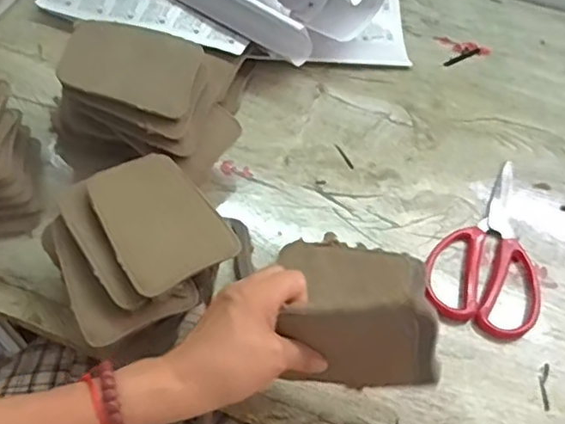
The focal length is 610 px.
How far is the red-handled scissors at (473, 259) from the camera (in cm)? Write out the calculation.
Opposite edges: (497, 174), (533, 326)
True span across the view ≈ 14.4 cm
Apparent span = √((533 − 497)² + (326 − 174)²) = 156 px
Depth = focal length × true span ÷ apparent span = 610 × 14.4 ÷ 156 = 56.3 cm
